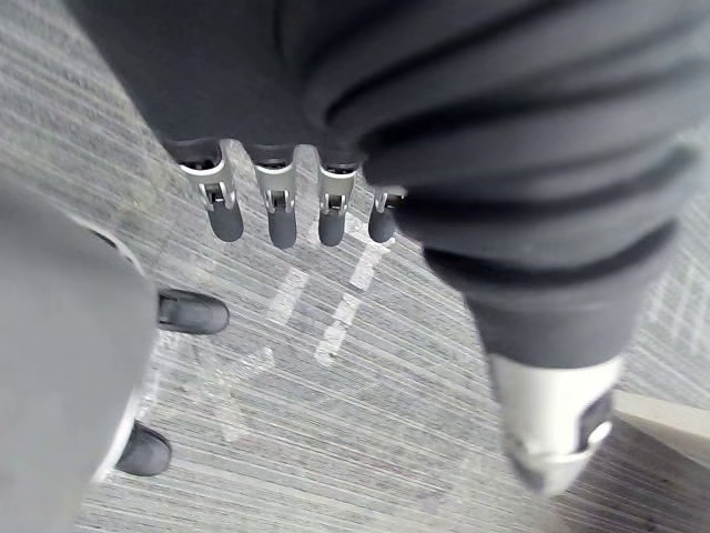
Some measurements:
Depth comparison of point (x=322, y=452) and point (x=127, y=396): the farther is point (x=322, y=452).
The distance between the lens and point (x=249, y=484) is 58.9 cm.
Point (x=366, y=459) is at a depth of 65.9 cm.
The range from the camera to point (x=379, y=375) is 65.5 cm.
